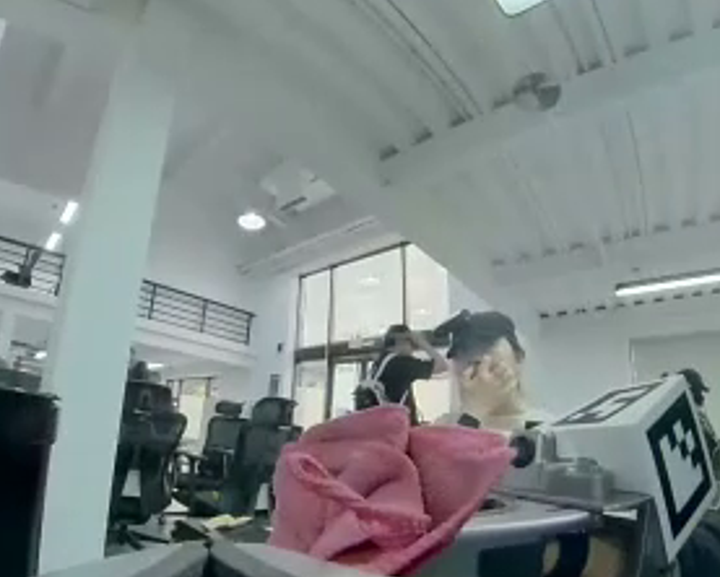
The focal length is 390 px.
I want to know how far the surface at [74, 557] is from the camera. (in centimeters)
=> 71.5 centimeters
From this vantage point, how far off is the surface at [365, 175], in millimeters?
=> 2431 millimeters
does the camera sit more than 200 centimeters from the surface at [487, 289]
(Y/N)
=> Y
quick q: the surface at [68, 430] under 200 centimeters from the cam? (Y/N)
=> Y
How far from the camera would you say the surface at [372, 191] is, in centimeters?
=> 249.5 centimeters
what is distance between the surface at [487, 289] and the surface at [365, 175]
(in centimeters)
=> 203.3 centimeters
